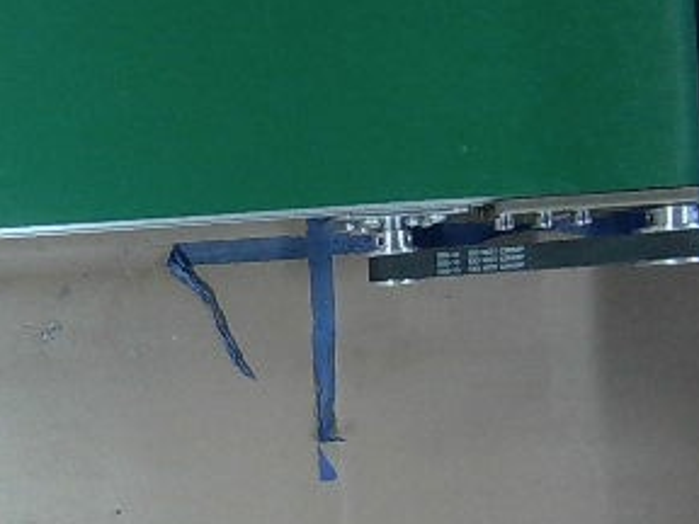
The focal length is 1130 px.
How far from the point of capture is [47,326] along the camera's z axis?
473mm

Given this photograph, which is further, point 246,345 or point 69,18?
point 246,345

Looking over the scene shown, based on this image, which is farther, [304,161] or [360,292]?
[360,292]

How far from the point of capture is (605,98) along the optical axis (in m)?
0.433

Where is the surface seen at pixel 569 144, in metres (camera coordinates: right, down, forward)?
(0.078, -0.042, 0.430)

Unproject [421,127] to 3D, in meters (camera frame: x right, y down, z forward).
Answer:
(0.025, -0.048, 0.424)

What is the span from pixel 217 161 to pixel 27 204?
0.233ft

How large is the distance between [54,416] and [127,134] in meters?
0.135

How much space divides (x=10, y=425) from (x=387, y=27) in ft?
0.737

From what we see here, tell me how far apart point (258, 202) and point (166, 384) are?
107mm

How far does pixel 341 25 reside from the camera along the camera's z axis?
424mm

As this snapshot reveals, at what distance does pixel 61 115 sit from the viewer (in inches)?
16.12

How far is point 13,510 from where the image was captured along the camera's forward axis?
1.533 feet

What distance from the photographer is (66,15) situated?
1.354ft

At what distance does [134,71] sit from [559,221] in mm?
167

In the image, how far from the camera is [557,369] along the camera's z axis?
1.629 feet

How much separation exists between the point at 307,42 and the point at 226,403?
156mm

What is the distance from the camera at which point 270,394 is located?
482 millimetres

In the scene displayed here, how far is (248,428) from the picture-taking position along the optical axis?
18.92 inches

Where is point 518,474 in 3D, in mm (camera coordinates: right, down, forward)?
(72, 91, 492)
